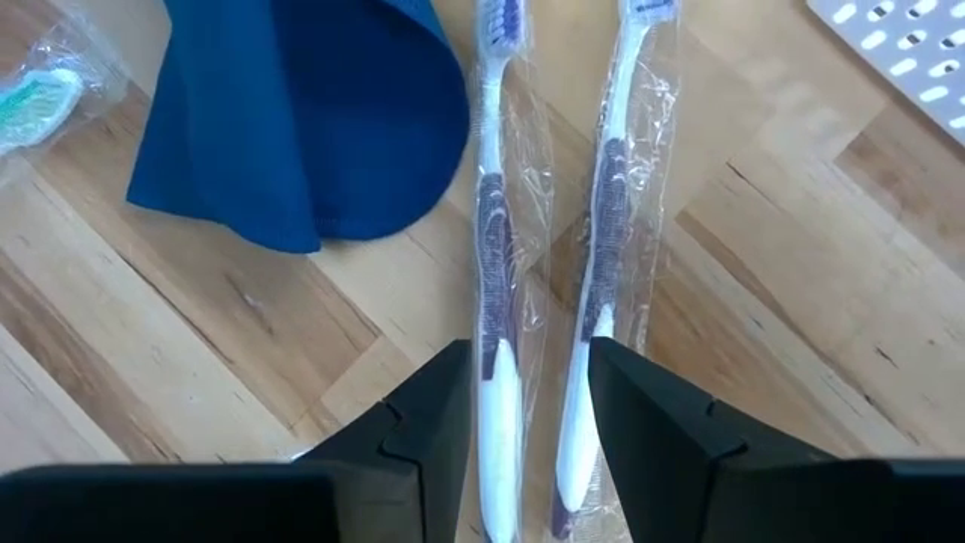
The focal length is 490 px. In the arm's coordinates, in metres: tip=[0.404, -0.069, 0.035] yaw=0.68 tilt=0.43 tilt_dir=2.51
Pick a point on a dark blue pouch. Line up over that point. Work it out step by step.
Dark blue pouch: at (302, 121)
Where the gripper would land: (543, 340)
Error right in the image ≈ -0.072 m
Error up in the image ≈ 0.066 m
Image right, in the arm's axes = (cos(yaw), sin(yaw)) = (cos(0.68), sin(0.68)) = (0.778, 0.629)
Image up, in the arm's axes = (-sin(yaw), cos(yaw)) = (-0.629, 0.778)
Move = error right × image right + error up × image up = -0.072 × (0.778, 0.629) + 0.066 × (-0.629, 0.778) = (-0.098, 0.006) m
Target = tip + move = (0.404, -0.069) + (-0.098, 0.006) = (0.306, -0.063) m
Length of the move = √((-0.098)² + 0.006²) = 0.098 m
Lined up before the move (within 0.02 m)? 0.098 ≥ 0.02, so no
